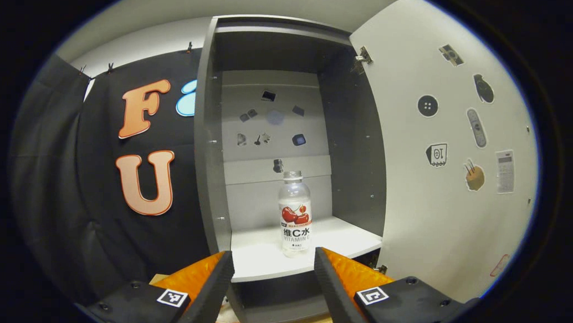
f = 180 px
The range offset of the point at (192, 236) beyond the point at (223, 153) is 12 cm.
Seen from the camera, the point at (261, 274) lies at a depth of 27 cm.
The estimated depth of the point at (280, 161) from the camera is 58 cm.
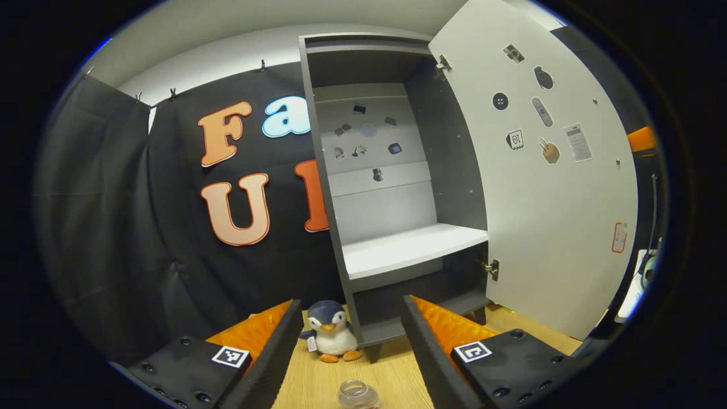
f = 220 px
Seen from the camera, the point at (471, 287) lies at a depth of 55 cm.
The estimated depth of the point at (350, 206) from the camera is 69 cm.
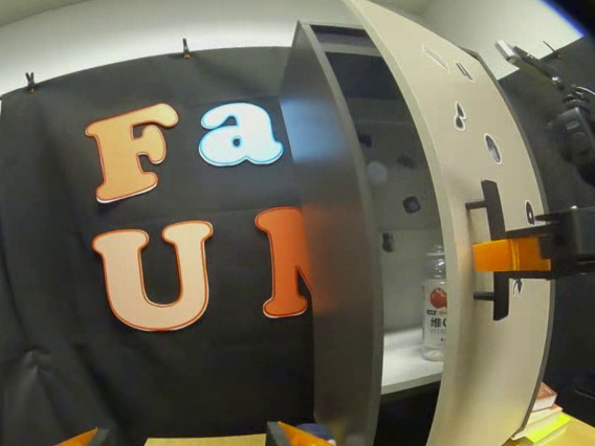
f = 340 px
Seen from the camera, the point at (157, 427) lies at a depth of 78 cm.
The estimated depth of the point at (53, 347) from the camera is 70 cm.
